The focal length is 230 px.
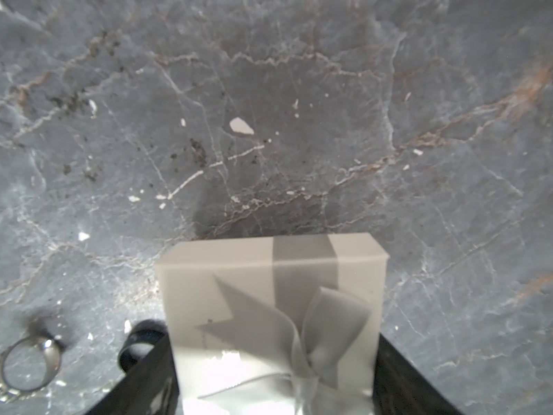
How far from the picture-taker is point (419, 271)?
0.12 m

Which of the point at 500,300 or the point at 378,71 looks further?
the point at 500,300

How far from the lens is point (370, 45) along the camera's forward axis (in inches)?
3.38

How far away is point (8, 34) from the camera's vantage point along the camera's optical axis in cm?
7.5

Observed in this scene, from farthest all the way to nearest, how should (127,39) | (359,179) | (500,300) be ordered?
(500,300), (359,179), (127,39)

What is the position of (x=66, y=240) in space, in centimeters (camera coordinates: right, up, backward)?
(-8.6, -1.3, -9.6)

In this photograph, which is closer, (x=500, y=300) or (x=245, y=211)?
(x=245, y=211)

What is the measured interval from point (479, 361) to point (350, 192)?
0.14m

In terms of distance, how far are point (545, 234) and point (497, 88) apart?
0.08m

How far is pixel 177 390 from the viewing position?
80 mm

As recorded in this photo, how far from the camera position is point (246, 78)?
0.09 meters

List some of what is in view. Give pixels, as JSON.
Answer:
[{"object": "lid", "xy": [271, 287]}]

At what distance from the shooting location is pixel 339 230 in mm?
107

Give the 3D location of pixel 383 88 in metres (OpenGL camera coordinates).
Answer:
(0.042, 0.043, -0.091)

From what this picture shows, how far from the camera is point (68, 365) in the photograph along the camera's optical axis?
0.374 ft

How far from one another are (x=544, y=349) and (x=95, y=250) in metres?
0.26

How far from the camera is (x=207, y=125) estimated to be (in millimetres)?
89

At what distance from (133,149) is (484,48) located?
14.1 centimetres
